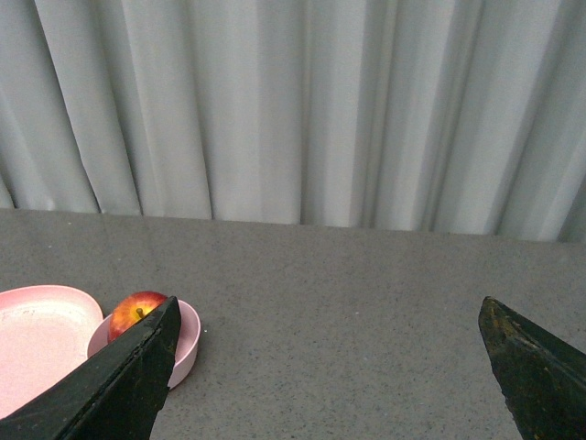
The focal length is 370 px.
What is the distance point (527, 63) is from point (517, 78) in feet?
0.074

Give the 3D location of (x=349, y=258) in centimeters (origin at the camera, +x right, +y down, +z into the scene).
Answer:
(9.4, 5.8, 61.3)

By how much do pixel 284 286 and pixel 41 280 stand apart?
38.0cm

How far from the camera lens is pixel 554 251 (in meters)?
0.638

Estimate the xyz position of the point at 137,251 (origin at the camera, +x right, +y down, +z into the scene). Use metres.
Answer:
(-0.270, 0.047, 0.629)

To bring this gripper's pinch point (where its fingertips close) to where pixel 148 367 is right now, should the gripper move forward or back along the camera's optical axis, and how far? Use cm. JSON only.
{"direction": "back", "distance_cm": 1.9}

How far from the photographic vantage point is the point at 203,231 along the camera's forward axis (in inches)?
26.96

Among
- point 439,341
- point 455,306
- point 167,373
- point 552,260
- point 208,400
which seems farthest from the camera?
point 552,260

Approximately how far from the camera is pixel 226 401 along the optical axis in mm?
390

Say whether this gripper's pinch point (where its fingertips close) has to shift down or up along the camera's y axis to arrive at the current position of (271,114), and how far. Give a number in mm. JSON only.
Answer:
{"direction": "up", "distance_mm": 204}

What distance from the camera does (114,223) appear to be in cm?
71.2

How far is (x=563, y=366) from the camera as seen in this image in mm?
72

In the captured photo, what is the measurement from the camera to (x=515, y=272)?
0.587 metres

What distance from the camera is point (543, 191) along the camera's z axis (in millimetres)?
658

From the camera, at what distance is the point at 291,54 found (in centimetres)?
56.2

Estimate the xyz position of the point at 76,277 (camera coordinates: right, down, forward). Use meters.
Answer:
(-0.342, 0.083, 0.571)

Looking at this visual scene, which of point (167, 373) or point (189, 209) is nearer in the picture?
point (167, 373)

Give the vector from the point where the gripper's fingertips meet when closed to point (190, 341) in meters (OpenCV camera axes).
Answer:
(-0.125, 0.111, 0.316)

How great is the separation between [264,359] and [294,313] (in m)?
0.085

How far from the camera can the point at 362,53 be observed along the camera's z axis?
54.8 cm

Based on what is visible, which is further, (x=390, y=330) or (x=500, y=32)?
(x=500, y=32)

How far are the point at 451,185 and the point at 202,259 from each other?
484 mm

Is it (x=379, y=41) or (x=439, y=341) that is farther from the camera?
(x=379, y=41)

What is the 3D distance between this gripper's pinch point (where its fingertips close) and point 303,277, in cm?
47.3

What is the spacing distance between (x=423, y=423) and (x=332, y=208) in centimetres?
41.6

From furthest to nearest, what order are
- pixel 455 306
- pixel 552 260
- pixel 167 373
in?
pixel 552 260 > pixel 455 306 > pixel 167 373

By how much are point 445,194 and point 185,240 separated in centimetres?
50.4
